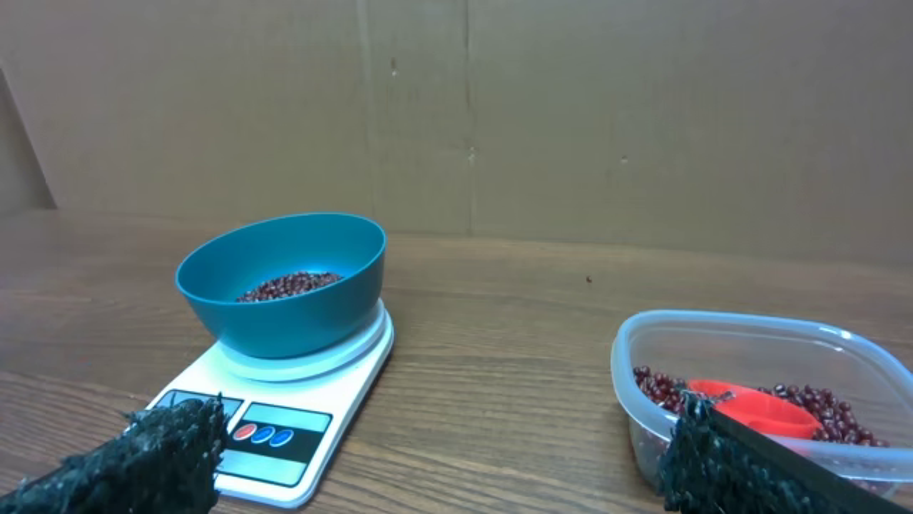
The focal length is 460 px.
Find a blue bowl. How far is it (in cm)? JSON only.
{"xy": [318, 242], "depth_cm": 45.9}
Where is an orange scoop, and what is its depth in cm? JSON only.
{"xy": [765, 413], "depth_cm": 25.5}
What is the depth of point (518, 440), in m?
0.322
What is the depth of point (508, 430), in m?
0.331
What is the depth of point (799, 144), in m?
0.501
